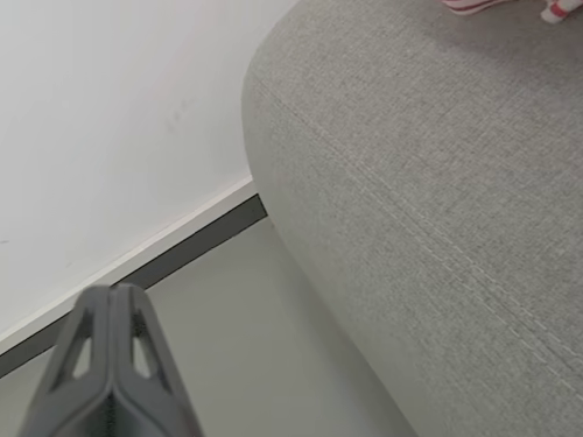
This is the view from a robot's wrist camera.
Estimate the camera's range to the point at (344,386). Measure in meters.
0.612
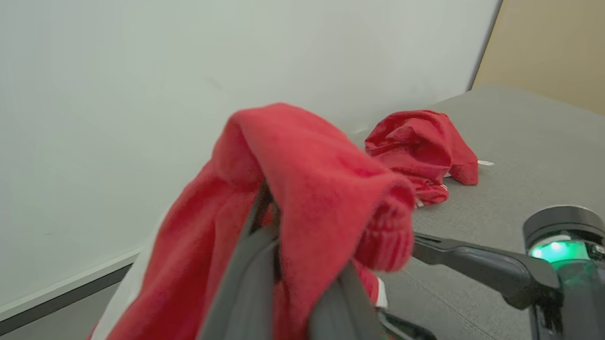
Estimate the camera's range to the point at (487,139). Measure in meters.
0.755
